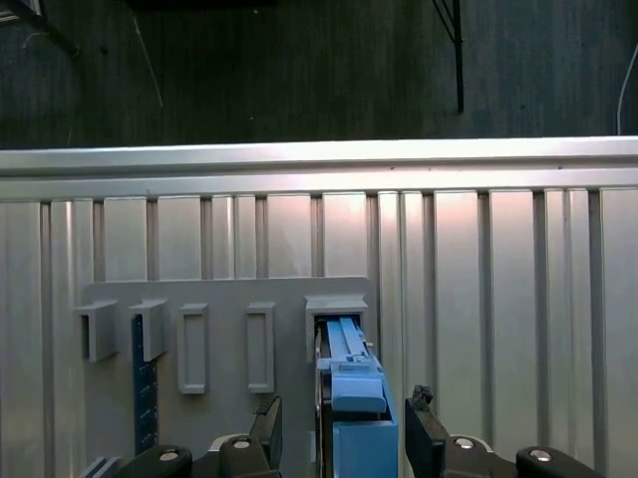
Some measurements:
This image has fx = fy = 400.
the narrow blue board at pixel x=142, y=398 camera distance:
25.6 cm
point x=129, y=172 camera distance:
28.7 cm
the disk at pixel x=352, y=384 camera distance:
12.4 cm
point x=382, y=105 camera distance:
110.7 cm
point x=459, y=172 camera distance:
28.2 cm
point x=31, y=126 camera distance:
112.5 cm
